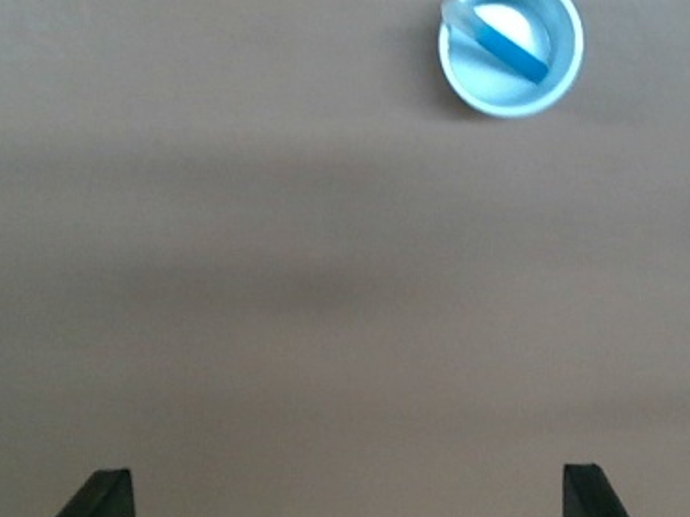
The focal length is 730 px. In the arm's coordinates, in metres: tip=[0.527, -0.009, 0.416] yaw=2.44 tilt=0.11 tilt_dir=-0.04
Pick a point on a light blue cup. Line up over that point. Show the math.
Light blue cup: pixel (563, 70)
Where the gripper would land: (425, 190)
Gap right in the picture ≈ 0.093 m
Gap up in the picture ≈ 0.091 m
Picture right, in the arm's axes = (cos(yaw), sin(yaw)) = (cos(2.44), sin(2.44)) = (-0.764, 0.645)
Picture up, in the arm's axes = (-sin(yaw), cos(yaw)) = (-0.645, -0.764)
Move = gap right × picture right + gap up × picture up = 0.093 × (-0.764, 0.645) + 0.091 × (-0.645, -0.764) = (-0.130, -0.010) m
New position = tip + move = (0.527, -0.009) + (-0.130, -0.010) = (0.397, -0.019) m
Length of the move = √((-0.130)² + (-0.010)²) = 0.130 m
Lined up already (within 0.02 m)? 0.130 ≥ 0.02, so no
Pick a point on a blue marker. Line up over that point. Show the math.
Blue marker: pixel (504, 40)
Where the gripper would land: (425, 190)
Gap right in the picture ≈ 0.058 m
Gap up in the picture ≈ 0.112 m
Picture right, in the arm's axes = (cos(yaw), sin(yaw)) = (cos(2.44), sin(2.44)) = (-0.764, 0.645)
Picture up, in the arm's axes = (-sin(yaw), cos(yaw)) = (-0.645, -0.764)
Move = gap right × picture right + gap up × picture up = 0.058 × (-0.764, 0.645) + 0.112 × (-0.645, -0.764) = (-0.117, -0.048) m
New position = tip + move = (0.527, -0.009) + (-0.117, -0.048) = (0.410, -0.057) m
Length of the move = √((-0.117)² + (-0.048)²) = 0.126 m
Lined up already (within 0.02 m)? 0.126 ≥ 0.02, so no
